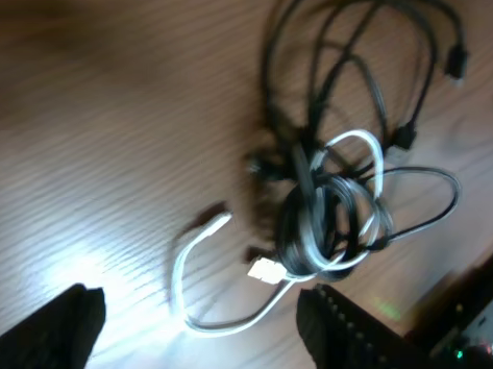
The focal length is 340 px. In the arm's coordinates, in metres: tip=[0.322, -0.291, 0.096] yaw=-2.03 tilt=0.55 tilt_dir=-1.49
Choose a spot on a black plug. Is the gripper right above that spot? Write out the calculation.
Black plug: pixel (458, 54)
Where the gripper would land: (112, 215)
Error right in the picture ≈ 0.292 m
Error up in the picture ≈ 0.110 m
Picture right, in the arm's axes = (cos(yaw), sin(yaw)) = (cos(-2.03), sin(-2.03)) = (-0.443, -0.896)
Picture up, in the arm's axes = (-sin(yaw), cos(yaw)) = (0.896, -0.443)
Move = error right × picture right + error up × picture up = 0.292 × (-0.443, -0.896) + 0.110 × (0.896, -0.443) = (-0.031, -0.310) m
Target = tip + move = (0.322, -0.291) + (-0.031, -0.310) = (0.291, -0.601) m
Length of the move = √((-0.031)² + (-0.310)²) = 0.312 m
Lined up (within 0.02 m)? 0.312 ≥ 0.02, so no
